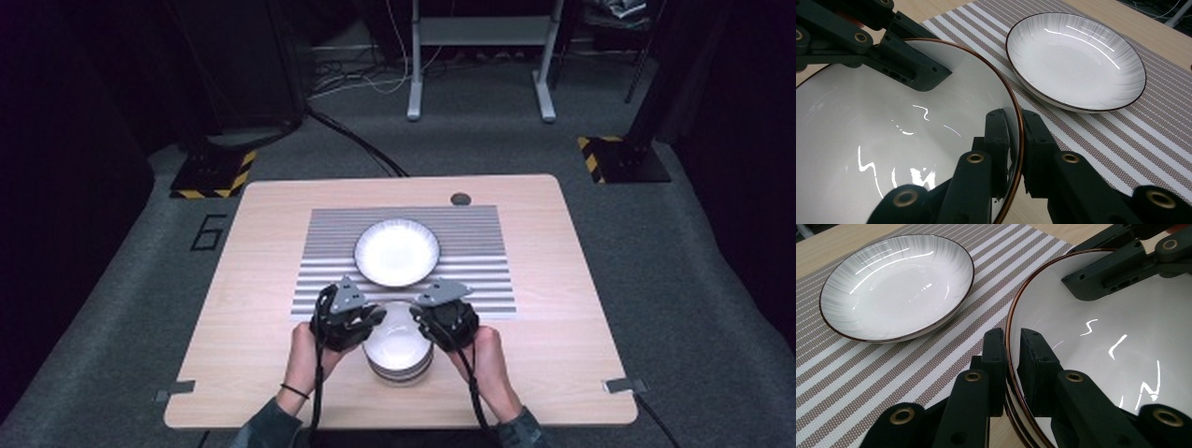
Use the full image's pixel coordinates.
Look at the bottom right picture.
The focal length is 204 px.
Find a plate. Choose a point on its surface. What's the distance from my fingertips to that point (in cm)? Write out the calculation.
Where the fingertips would meet: at (1011, 349), depth ~ 11.4 cm
Plate: at (896, 284), depth ~ 27.3 cm
Ahead = object depth - fingertip depth = 27.3 - 11.4 = 15.9 cm
Right of the fingertips ~ -14.2 cm
Down from the fingertips ~ -7.8 cm
Straight-line distance = sqrt(ahead**2 + right**2 + down**2) = sqrt(15.9**2 + (-14.2)**2 + (-7.8)**2) = 22.7 cm
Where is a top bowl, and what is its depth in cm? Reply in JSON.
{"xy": [1104, 340], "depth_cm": 13.6}
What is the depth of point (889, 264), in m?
0.292
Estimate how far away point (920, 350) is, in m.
0.224
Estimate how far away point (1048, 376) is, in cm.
7.1
